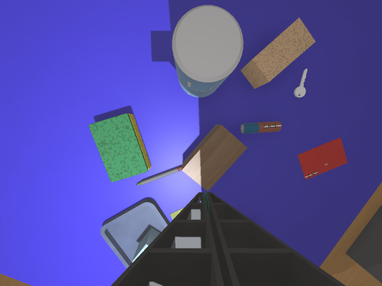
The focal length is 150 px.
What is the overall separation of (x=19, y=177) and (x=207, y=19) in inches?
15.82

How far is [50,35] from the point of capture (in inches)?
9.63

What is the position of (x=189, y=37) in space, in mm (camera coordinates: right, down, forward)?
(-1, -106, 150)

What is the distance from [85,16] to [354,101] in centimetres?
48.6

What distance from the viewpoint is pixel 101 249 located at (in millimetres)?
301

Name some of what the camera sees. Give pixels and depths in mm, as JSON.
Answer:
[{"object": "can", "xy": [206, 49], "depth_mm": 152}, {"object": "tray", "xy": [133, 228], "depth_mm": 294}, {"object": "pen", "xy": [160, 176], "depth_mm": 275}, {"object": "block", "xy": [213, 157], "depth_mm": 236}, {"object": "box", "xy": [278, 54], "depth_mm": 211}, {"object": "sponge", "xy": [120, 146], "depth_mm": 245}]

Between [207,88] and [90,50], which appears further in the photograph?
[90,50]

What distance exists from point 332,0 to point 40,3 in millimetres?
473

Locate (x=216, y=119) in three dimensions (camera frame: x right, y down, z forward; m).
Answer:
(0.046, -0.043, 0.271)

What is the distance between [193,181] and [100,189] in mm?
176

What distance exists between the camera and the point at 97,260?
0.305 meters

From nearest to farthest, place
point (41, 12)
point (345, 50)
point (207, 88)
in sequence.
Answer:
point (207, 88) → point (41, 12) → point (345, 50)

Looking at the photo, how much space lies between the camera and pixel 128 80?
0.258 meters

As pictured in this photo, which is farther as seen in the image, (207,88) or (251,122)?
(251,122)

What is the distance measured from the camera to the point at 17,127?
26.4 cm

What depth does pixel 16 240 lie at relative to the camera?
0.294 m

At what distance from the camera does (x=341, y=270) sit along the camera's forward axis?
1.087 meters

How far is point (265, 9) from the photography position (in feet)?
0.813
